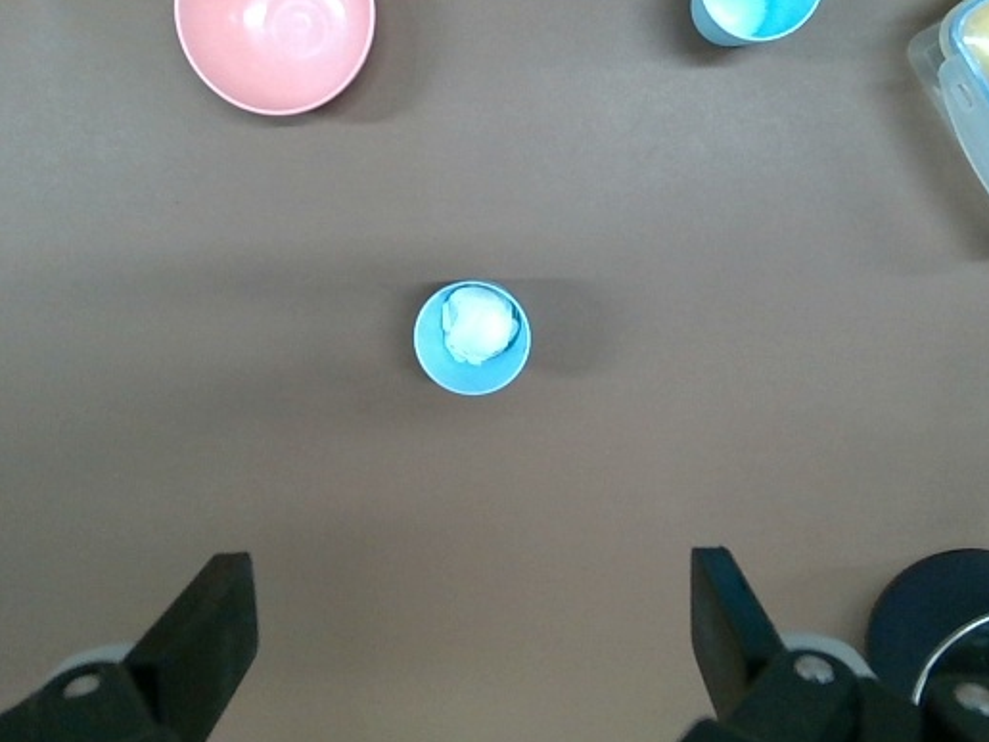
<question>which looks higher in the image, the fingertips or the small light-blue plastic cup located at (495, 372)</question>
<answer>The small light-blue plastic cup located at (495, 372).</answer>
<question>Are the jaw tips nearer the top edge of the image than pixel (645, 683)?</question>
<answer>Yes.</answer>
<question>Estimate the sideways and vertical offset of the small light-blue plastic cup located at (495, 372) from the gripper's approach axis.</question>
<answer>Left: 0.006 m, down: 0.042 m.</answer>
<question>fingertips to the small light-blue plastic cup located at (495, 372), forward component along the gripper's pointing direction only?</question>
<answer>0.361 m.</answer>
